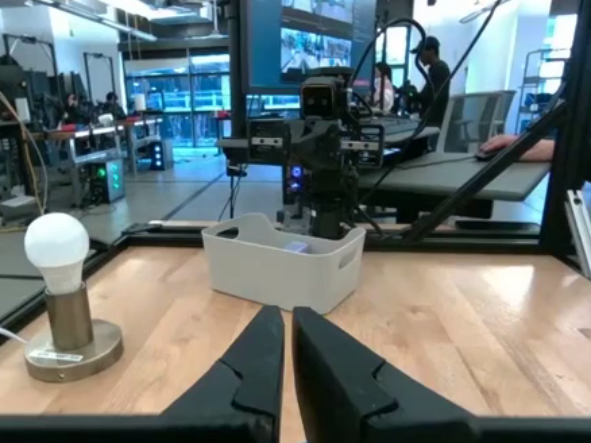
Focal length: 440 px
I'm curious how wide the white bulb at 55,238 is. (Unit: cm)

5.3cm

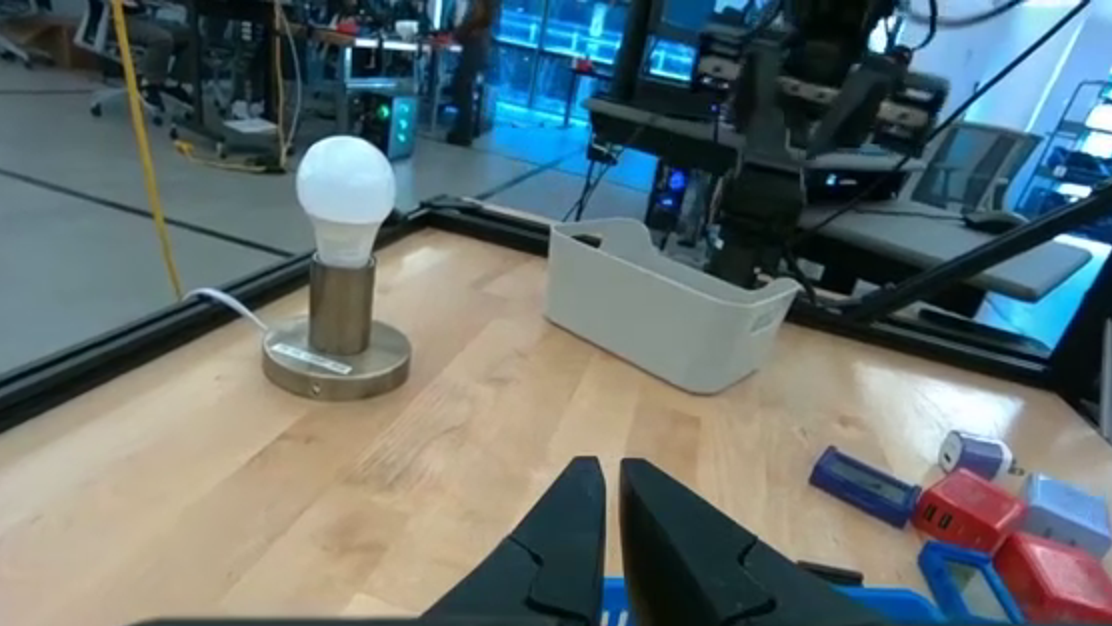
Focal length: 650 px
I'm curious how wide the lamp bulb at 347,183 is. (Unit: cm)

5.6cm

